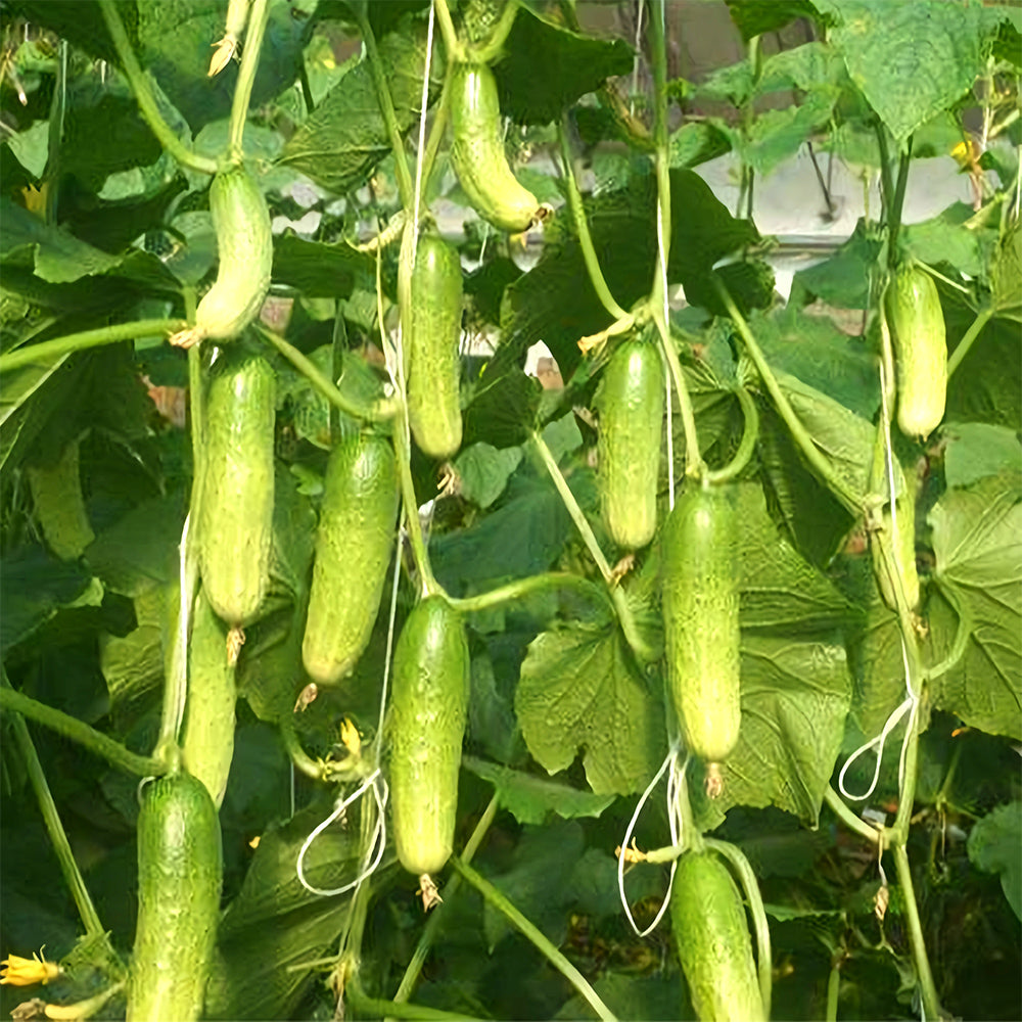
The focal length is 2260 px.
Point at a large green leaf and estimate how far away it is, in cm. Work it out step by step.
Position in the image: (359, 113)
Edge pixels: (310, 175), (424, 26)
Size in pixels = √((424 - 310)² + (175 - 26)²) = 188 px
Physical size ≈ 10.0 cm
Depth = focal length × physical size / size in pixels = 2260 × 10.0 / 188 = 120.2 cm
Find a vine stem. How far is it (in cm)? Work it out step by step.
Position in the image: (787, 408)
Edge pixels: (713, 277), (856, 516)
Size in pixels = √((856 - 713)² + (516 - 277)²) = 279 px
Physical size ≈ 15.0 cm
Depth = focal length × physical size / size in pixels = 2260 × 15.0 / 279 = 121.5 cm
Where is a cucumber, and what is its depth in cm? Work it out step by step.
Position in the image: (426, 737)
Edge pixels: (426, 906), (435, 596)
Size in pixels = √((435 - 426)² + (906 - 596)²) = 310 px
Physical size ≈ 14.2 cm
Depth = focal length × physical size / size in pixels = 2260 × 14.2 / 310 = 103.5 cm
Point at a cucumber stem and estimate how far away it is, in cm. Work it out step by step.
Position in the image: (440, 910)
Edge pixels: (398, 1002), (496, 795)
Size in pixels = √((496 - 398)² + (1002 - 795)²) = 229 px
Physical size ≈ 13.3 cm
Depth = focal length × physical size / size in pixels = 2260 × 13.3 / 229 = 131.3 cm
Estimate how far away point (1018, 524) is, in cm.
131.9
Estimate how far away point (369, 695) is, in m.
1.271
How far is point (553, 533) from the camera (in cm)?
153.8
